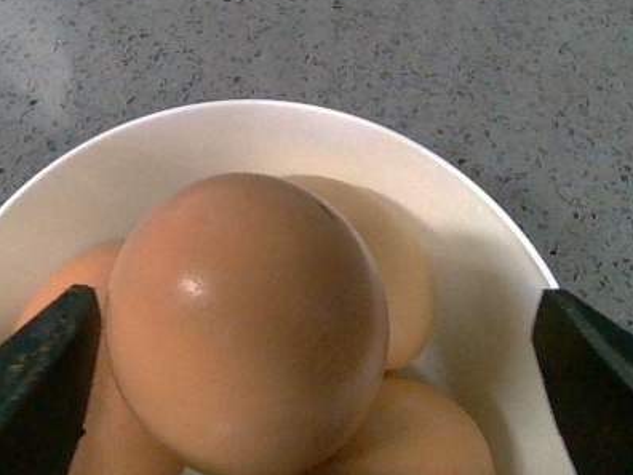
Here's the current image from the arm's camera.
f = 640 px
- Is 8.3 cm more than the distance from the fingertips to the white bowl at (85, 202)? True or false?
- True
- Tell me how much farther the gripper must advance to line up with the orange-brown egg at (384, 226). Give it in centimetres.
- 3.1 cm
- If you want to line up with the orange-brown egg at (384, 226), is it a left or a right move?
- Right
